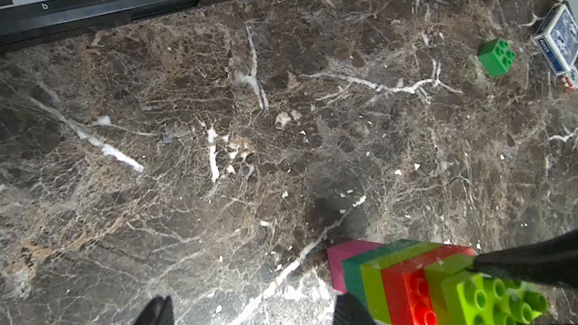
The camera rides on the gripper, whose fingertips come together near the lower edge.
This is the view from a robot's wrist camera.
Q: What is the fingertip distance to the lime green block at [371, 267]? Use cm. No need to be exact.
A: 16cm
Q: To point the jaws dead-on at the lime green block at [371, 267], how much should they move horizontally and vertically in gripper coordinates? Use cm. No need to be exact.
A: 8cm to the right, then 10cm down
